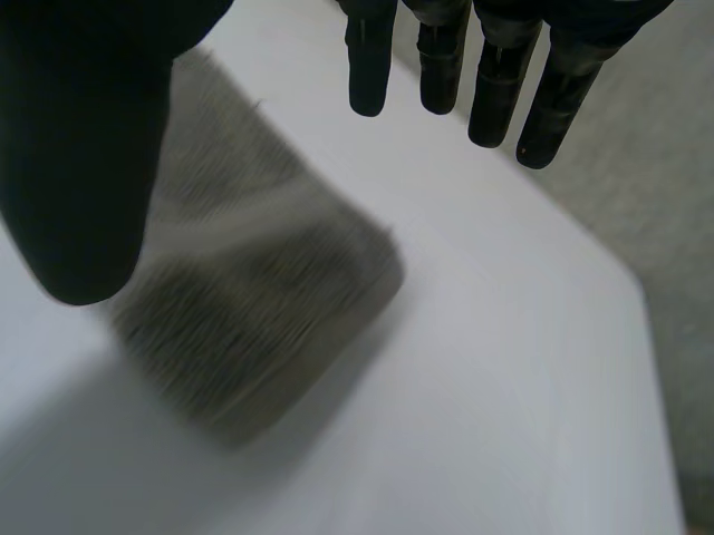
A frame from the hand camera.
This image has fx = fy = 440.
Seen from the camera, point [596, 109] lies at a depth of 57.0 cm.
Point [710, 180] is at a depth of 54.9 cm.
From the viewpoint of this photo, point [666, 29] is 50.4 cm away.
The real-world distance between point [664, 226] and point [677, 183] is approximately 6.2 cm.
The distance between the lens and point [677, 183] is 56.6 cm.
